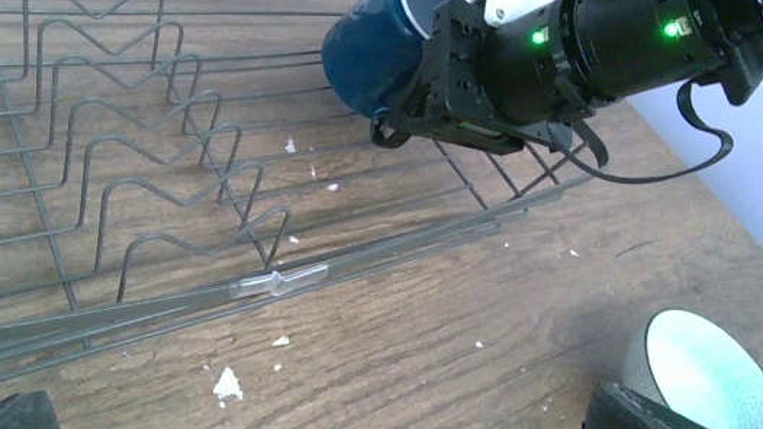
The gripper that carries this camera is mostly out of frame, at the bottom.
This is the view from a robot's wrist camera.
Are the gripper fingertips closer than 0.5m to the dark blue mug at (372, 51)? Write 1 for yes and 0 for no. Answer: 1
